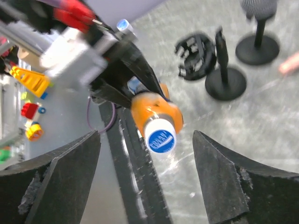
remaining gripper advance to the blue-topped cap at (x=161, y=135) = 1.1 cm.
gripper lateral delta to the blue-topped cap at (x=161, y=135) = Right 1.3 cm.
